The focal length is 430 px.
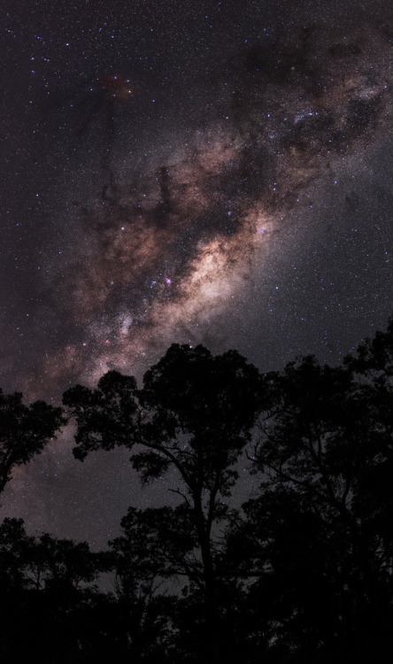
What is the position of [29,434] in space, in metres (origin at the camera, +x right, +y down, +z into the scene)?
(-8.86, 5.43, 22.92)

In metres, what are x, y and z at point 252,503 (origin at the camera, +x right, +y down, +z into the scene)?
(2.27, 6.91, 17.42)

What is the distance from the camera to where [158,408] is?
18719 millimetres

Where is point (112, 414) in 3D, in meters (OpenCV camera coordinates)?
(-3.63, 3.59, 18.73)

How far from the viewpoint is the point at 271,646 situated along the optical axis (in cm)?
3262

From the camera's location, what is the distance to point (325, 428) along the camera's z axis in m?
18.3

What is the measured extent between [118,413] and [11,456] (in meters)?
7.60

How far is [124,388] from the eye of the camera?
62.2ft

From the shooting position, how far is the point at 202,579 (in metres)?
15.9

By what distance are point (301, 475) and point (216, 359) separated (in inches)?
242

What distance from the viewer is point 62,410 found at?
23656 mm

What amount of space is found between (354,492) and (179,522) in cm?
694

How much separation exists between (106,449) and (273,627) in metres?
11.6

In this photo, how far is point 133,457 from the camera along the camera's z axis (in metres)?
18.7

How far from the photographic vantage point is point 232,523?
56.0 ft

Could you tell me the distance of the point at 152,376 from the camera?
62.4 ft

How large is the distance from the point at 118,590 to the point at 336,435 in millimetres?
13566

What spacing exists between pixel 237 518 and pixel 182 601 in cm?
750
